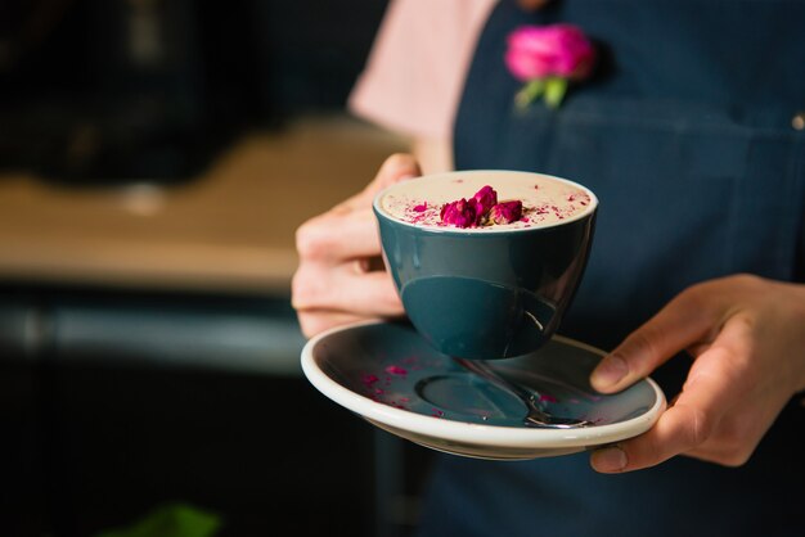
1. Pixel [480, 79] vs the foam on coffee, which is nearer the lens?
The foam on coffee
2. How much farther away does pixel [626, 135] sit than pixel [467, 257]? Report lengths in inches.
11.0 in
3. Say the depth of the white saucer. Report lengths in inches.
28.6 in
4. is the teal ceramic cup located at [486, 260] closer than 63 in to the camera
Yes
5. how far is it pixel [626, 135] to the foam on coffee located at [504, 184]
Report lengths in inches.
10.0 in
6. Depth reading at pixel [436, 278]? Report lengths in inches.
26.5 in
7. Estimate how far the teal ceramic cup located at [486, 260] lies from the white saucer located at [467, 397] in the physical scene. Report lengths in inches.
3.7 in
